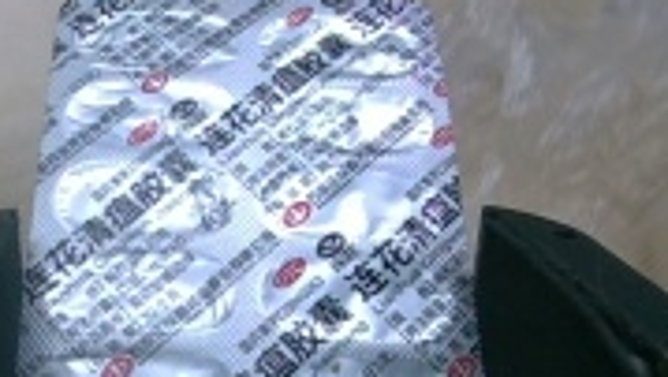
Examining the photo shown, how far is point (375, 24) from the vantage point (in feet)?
0.401

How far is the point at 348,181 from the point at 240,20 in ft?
0.108

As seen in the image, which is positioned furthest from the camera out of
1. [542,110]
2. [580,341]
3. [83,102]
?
[542,110]

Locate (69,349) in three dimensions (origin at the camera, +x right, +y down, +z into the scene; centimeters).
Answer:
(-2.9, 1.8, 8.6)

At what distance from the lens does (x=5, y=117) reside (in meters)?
0.212

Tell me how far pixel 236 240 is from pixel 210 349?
1.4 centimetres

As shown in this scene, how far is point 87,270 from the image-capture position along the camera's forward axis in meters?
0.091

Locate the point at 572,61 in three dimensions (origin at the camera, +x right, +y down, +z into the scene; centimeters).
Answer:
(5.8, -3.2, 22.0)

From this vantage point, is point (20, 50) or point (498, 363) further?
point (20, 50)

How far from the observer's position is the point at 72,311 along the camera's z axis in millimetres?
88

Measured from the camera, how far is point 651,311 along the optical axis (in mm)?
81

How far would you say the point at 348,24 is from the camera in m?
0.121

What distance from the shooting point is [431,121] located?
11.0 centimetres

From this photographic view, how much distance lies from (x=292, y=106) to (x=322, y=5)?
0.076 feet

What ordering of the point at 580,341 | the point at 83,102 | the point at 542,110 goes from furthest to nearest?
the point at 542,110
the point at 83,102
the point at 580,341

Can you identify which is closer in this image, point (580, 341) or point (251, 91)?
point (580, 341)

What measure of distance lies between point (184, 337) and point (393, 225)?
0.093 ft

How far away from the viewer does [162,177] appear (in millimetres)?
98

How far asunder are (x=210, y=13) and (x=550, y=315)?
2.52 inches

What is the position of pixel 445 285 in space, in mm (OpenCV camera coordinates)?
(12, 11, 98)

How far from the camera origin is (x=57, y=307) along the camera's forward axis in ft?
0.290
